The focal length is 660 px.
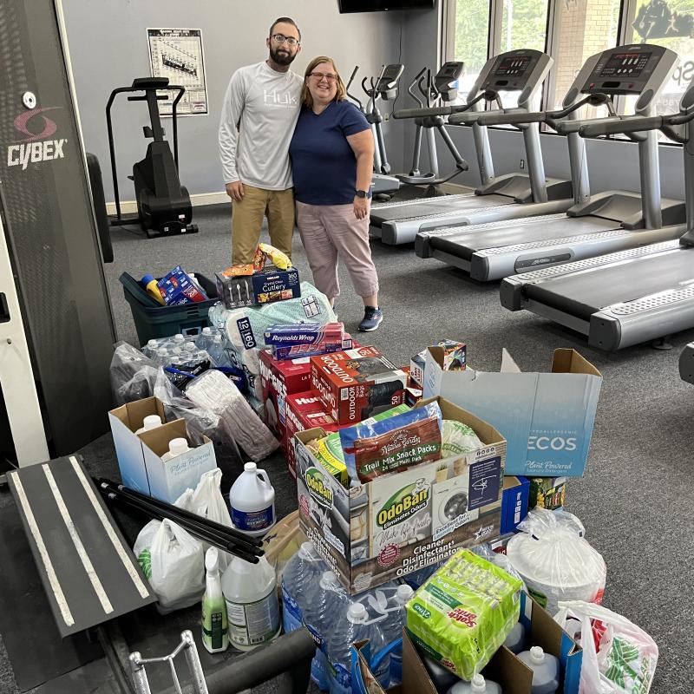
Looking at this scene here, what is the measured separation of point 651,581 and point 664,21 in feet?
17.3

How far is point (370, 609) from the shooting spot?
162 cm

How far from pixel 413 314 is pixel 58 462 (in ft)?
8.31

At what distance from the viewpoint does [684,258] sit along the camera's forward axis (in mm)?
4348

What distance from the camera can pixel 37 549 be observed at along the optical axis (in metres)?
1.96

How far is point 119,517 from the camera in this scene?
2.42 meters

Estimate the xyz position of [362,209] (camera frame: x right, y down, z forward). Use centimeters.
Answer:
(8, -77, 369)

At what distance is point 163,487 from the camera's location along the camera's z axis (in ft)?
7.27

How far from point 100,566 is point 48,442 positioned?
0.97m

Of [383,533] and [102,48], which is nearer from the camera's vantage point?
[383,533]

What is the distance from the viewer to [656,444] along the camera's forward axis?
2791 mm

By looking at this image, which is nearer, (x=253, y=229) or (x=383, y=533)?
(x=383, y=533)

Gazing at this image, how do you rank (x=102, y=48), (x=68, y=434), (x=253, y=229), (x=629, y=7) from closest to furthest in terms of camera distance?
(x=68, y=434) < (x=253, y=229) < (x=629, y=7) < (x=102, y=48)

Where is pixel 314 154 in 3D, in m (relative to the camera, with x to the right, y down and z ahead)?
(-0.18, -1.05, 3.61)

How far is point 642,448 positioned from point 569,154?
3.89 metres

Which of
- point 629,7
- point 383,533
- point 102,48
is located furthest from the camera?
point 102,48

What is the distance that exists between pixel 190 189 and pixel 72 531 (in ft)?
20.9

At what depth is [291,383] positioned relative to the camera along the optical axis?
2.60 metres

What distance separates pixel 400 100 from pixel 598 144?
336 cm

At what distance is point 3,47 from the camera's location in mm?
2258

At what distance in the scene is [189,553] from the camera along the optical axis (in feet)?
6.38

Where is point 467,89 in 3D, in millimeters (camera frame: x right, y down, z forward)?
(1453, -3111, 8008)

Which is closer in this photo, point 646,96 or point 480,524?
point 480,524
